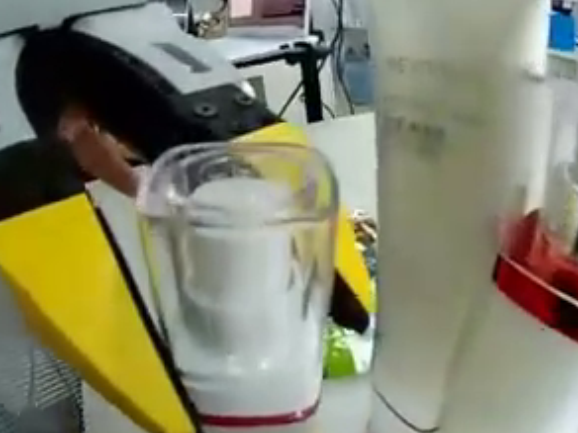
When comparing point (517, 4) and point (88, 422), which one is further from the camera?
point (88, 422)

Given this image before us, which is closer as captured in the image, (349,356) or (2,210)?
(2,210)

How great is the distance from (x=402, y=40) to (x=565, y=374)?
9.2cm

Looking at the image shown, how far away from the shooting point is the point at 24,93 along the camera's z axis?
0.302 feet

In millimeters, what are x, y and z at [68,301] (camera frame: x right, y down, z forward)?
(-35, 13, 59)

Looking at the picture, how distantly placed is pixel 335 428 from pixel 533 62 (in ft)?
0.566

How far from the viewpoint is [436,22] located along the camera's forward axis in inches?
3.71

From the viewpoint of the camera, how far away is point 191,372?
0.065 meters

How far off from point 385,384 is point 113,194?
0.429 metres

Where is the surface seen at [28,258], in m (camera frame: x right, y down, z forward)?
(-0.044, 0.006, 0.061)

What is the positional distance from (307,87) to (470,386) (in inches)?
30.71

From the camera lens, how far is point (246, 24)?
77.7 centimetres

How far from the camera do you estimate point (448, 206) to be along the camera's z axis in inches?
4.15

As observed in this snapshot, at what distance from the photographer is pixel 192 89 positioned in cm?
10.4

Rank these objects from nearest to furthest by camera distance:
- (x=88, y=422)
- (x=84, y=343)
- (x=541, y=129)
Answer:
(x=84, y=343), (x=541, y=129), (x=88, y=422)

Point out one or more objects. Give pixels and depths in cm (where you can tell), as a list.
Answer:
- tall white tube [448,167]: 10.3 cm
- red-collared pump bottle [573,285]: 6.8 cm
- clear cap [240,285]

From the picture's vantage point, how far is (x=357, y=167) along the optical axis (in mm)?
472

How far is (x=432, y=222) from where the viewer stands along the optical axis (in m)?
0.111
